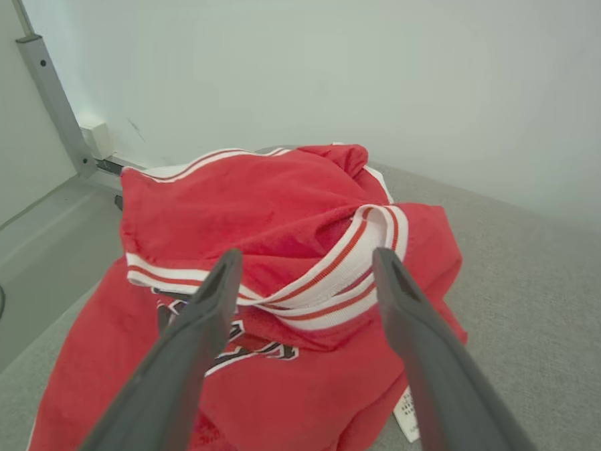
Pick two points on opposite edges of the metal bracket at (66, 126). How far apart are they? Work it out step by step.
Real size ≈ 31.5 cm
Endpoints: (27, 36), (88, 176)
Size in the image = √((88 − 27)² + (176 − 36)²) = 153 px
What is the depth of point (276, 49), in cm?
52.2
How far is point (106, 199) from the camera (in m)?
0.937
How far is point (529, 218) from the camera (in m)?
0.325
